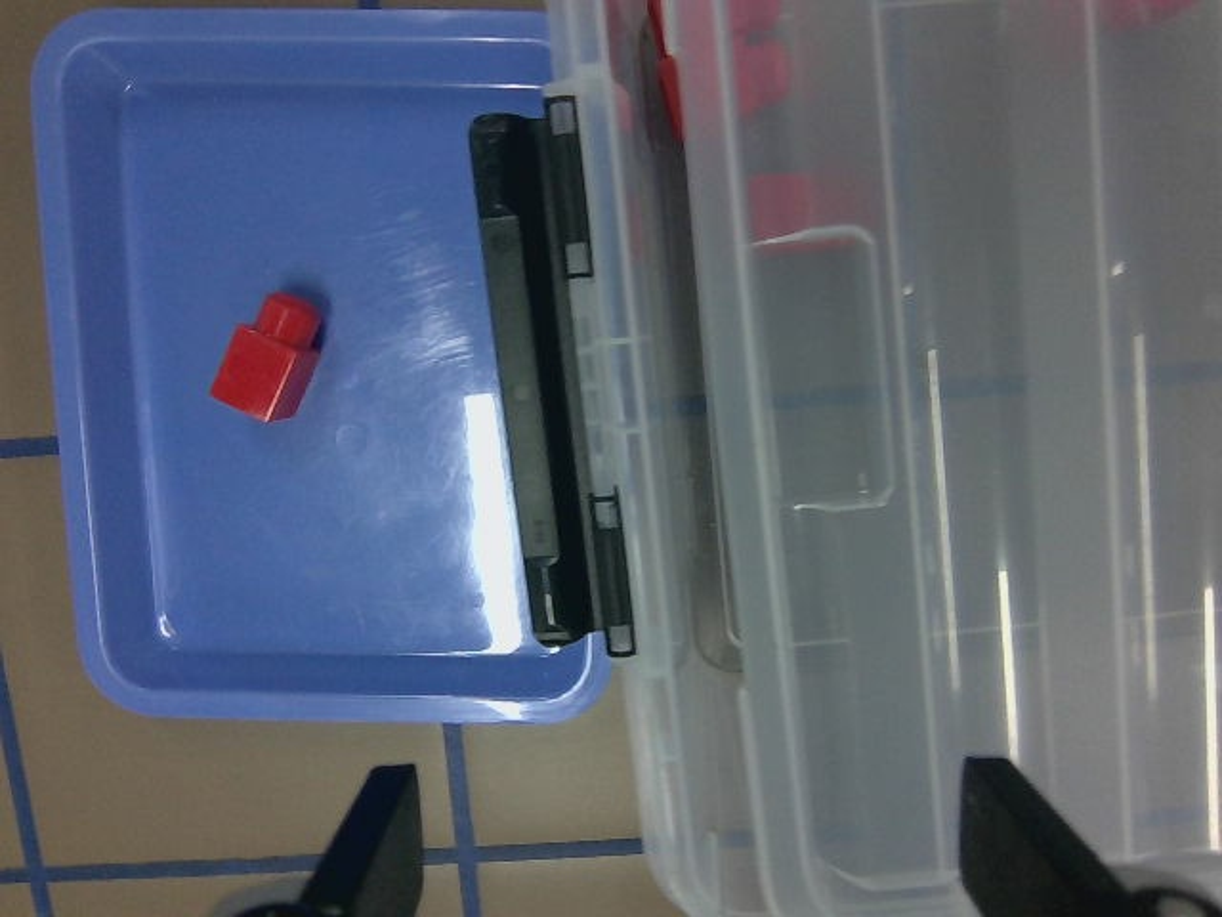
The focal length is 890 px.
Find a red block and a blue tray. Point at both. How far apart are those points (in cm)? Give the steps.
Red block: at (270, 362), depth ≈ 41.3 cm
Blue tray: at (316, 564), depth ≈ 45.9 cm
Gap in the image plane ≈ 10.0 cm
Depth gap = 45.9 - 41.3 = 4.6 cm
Total distance = √(gap in the image plane² + depth gap²) = √(10.0² + 4.6²) = 11.0 cm
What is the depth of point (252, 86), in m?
0.422
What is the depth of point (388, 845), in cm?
12.5
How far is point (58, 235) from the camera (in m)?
0.407
